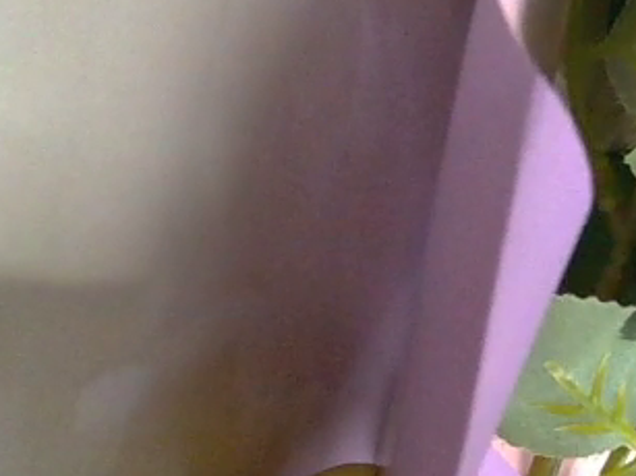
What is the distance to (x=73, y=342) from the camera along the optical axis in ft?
0.19

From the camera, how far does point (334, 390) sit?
0.09m

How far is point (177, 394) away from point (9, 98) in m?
0.03

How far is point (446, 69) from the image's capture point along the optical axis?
0.09 meters

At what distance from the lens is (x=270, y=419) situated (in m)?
0.08

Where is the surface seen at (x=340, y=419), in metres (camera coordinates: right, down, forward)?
(0.003, 0.021, 0.097)

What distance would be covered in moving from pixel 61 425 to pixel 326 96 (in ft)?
0.11

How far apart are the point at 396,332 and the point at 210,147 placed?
4.7cm

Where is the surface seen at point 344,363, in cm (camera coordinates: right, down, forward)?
(0.3, 1.4, 9.3)

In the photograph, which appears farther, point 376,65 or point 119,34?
point 376,65

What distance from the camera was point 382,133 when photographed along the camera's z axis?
83mm

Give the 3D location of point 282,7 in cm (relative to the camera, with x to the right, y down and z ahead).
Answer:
(-0.3, -1.8, 6.3)

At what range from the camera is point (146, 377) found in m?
0.07

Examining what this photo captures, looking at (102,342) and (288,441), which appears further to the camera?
(288,441)

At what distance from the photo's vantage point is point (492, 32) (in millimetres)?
60

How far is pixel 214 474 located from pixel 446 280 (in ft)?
0.11

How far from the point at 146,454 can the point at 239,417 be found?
12 millimetres

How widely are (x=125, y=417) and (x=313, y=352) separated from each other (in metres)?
0.03

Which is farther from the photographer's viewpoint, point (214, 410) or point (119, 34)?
point (214, 410)

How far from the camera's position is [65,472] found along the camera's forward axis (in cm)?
6.3

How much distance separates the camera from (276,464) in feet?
0.29
